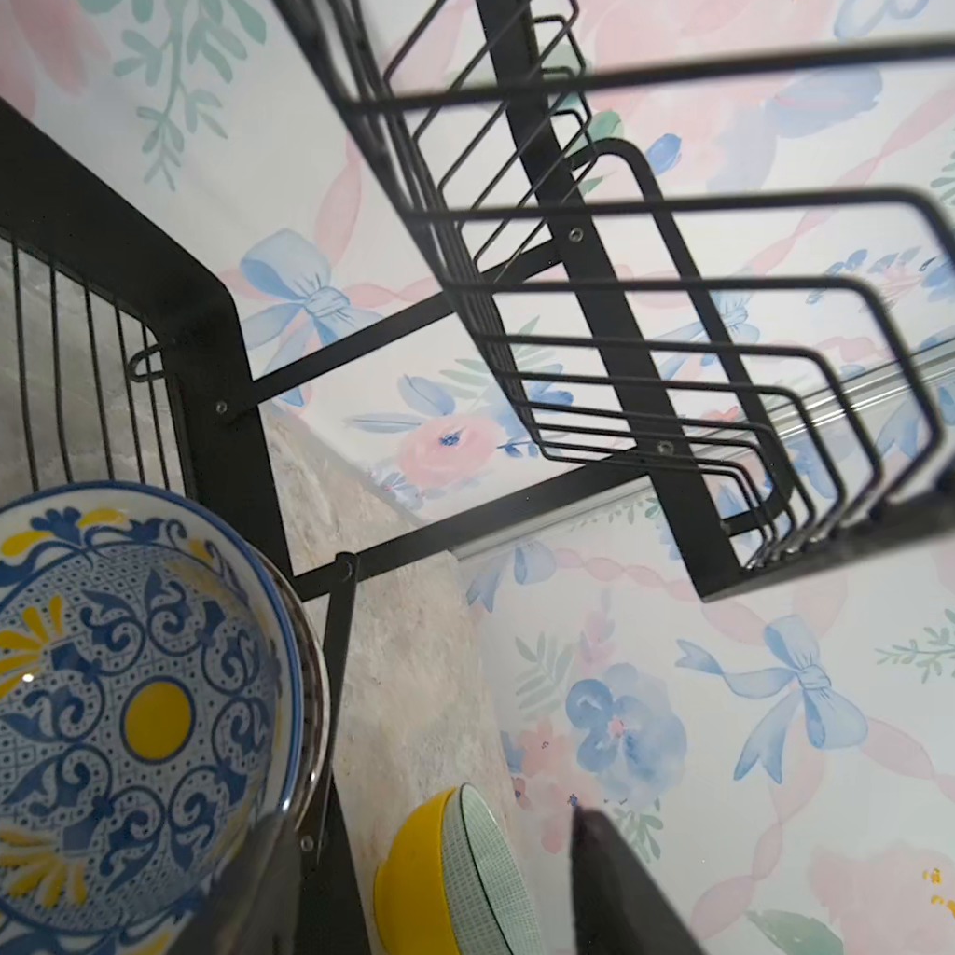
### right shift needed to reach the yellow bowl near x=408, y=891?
No

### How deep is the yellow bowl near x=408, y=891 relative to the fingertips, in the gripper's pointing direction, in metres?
0.155

